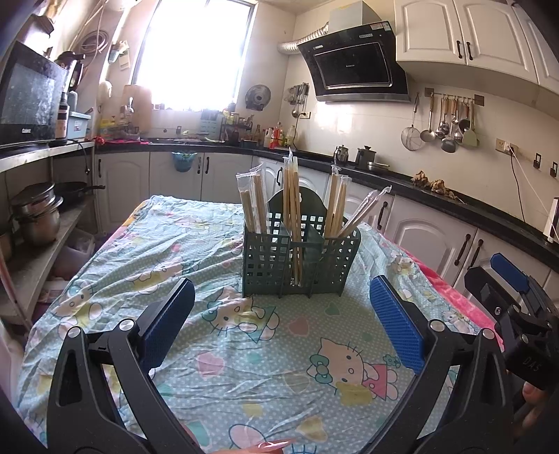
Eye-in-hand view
If I'm looking through this camera, how far away is the surface at (335, 333) (m)? Reply in plain English.
About 0.26 m.
please estimate depth for the surface at (323, 100)
I need it in m. Reply in plain English.
It's about 1.68 m away.
Does the surface at (373, 365) lie farther from the camera than the surface at (159, 122)? True or false?
False
Determine whether the surface at (324, 138) is positioned at a distance of less than 1 m from the camera. True or false?
False
